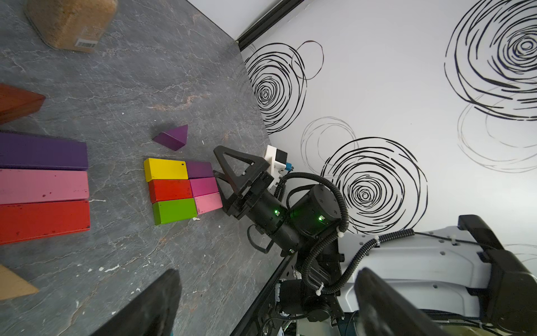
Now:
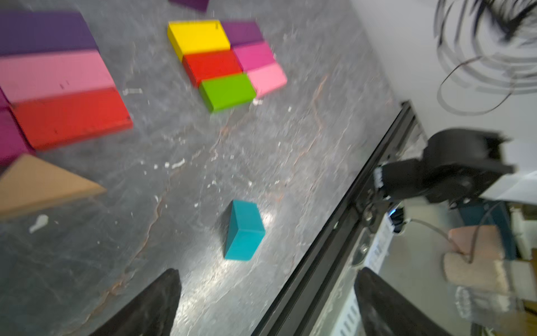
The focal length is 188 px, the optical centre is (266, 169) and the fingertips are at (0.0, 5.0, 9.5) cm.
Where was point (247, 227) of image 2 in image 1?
out of view
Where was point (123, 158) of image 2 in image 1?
[62, 259]
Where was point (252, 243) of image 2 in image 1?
out of view
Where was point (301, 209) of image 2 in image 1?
[209, 321]
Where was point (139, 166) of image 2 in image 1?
[74, 269]
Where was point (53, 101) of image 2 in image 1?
[29, 206]
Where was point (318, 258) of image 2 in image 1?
out of view
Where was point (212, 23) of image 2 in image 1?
[180, 161]
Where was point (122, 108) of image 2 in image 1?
[86, 218]
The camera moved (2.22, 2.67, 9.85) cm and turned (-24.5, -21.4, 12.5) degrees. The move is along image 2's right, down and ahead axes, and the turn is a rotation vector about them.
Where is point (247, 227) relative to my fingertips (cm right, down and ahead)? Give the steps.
Same point in image 1: out of view, so can't triangulate
Depth by eye ~ 18.1 cm
Right of the camera ~ -1.8 cm
Down from the camera ~ 5.2 cm
Offset = (right, down, depth) - fingertips = (-1.8, 5.2, 18.1) - (0.0, 5.0, 9.5) = (-1.8, 0.2, 8.6) cm
Would closing now pinch that exact spot? no
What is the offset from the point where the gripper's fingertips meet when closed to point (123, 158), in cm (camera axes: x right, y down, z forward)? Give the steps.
Same point in image 1: (62, 259)
Lens distortion: small
Corrected for the turn = (62, 259) rotated by (24.5, 21.4, -12.5) degrees = (195, 185)
Parallax in x = 195 - 123 = 72 px
Pixels from centre = 195 - 266 = -71 px
Depth = (focal length * move right - pixels from centre * move ahead) / parallax = (188 * 2.22 - (-71) * 9.85) / 72 = (417.36 - (-699.35)) / 72 = 1116.71 / 72 = 15.5 cm
Right of the camera = (x - centre x) * depth / focal length = (123 - 266) * 15.5 / 188 = -11.8 cm
Down from the camera = (y - centre y) * depth / focal length = (158 - 169) * 15.5 / 188 = -0.9 cm
Offset = (right, down, depth) - fingertips = (-11.8, -0.9, 15.5) - (0.0, 5.0, 9.5) = (-11.8, -5.9, 6.0) cm
Would closing now pinch that exact spot? no
